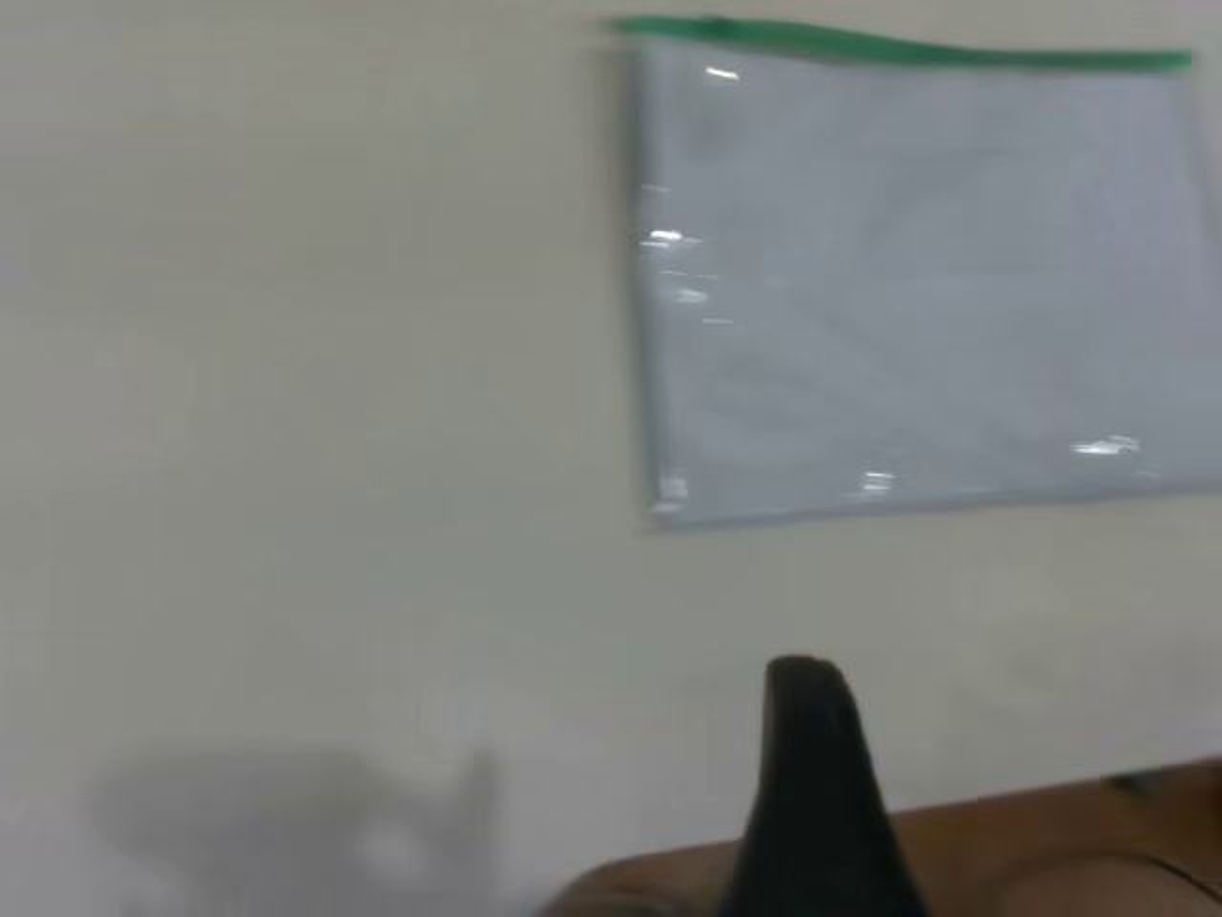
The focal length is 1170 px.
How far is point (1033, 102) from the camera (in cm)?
60.0
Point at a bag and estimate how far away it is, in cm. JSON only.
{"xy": [917, 285], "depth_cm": 55.6}
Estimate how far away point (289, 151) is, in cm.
50.0
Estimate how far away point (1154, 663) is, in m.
0.542
